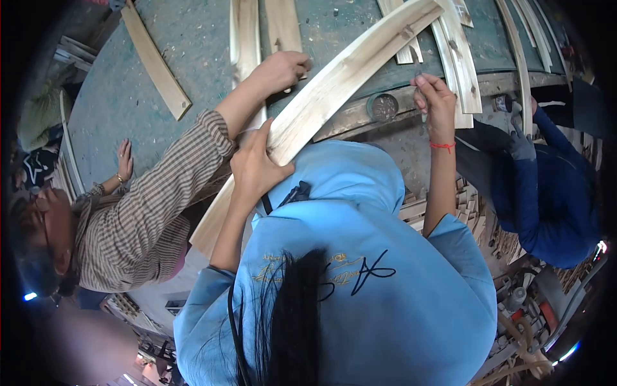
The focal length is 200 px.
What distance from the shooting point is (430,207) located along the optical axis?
344mm

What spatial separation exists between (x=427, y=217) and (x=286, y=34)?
0.507 meters

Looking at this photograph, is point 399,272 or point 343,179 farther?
point 343,179

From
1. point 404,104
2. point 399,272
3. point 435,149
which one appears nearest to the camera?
point 399,272

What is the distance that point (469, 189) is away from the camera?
4.272ft

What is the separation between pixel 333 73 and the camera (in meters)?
0.300

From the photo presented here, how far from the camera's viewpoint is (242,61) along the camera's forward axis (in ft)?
1.150

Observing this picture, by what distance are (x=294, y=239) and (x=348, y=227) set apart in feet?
0.235

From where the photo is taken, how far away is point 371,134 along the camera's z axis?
1.222 meters

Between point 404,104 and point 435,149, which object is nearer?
point 435,149

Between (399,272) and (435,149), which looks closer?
(399,272)

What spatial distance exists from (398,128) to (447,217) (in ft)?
3.505

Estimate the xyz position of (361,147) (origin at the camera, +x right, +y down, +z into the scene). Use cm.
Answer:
(10.8, -10.5, 43.4)

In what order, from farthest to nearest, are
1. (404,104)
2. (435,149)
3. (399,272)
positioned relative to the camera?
1. (404,104)
2. (435,149)
3. (399,272)

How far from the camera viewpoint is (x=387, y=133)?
1228 millimetres

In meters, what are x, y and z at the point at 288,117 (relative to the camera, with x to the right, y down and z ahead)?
(-0.044, -0.133, 0.326)

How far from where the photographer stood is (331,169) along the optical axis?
0.367 meters

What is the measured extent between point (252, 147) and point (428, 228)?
36.5cm

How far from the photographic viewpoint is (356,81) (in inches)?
11.96

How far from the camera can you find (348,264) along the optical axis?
0.681ft

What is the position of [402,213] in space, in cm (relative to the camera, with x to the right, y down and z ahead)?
(51.1, 11.7, 106.1)

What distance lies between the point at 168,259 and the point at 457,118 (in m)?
0.975

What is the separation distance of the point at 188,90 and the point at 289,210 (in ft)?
1.479
